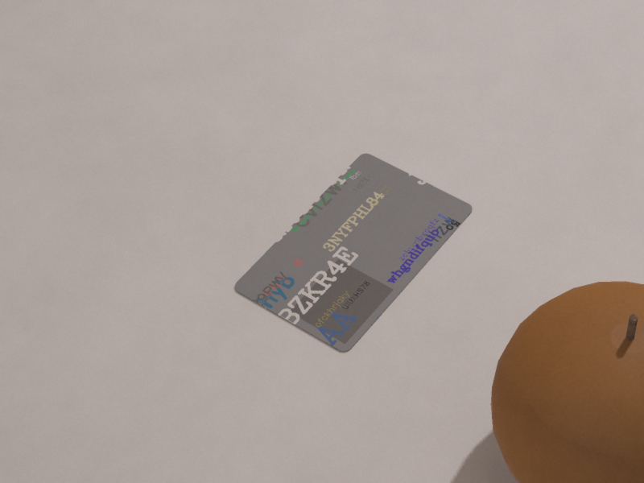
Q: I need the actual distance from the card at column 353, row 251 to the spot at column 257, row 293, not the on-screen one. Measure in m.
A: 0.041
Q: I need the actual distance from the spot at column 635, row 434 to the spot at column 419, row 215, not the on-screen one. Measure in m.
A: 0.167
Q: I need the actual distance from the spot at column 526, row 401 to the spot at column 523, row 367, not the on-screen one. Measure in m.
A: 0.011
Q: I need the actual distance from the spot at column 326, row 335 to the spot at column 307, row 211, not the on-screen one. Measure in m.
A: 0.061
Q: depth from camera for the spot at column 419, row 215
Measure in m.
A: 0.567
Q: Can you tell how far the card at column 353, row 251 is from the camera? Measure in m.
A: 0.557
